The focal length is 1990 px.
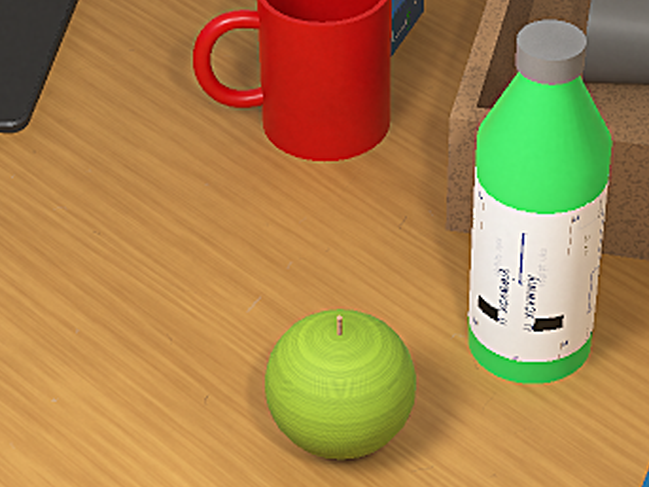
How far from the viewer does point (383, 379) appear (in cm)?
89.7

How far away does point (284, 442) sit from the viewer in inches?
37.11

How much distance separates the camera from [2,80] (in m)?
1.143

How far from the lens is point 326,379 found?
89.2 cm

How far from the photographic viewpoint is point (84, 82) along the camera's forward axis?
3.788 feet

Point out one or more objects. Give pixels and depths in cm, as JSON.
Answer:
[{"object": "mug", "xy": [315, 63], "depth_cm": 105.3}, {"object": "bottle", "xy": [538, 213], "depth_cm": 89.6}]
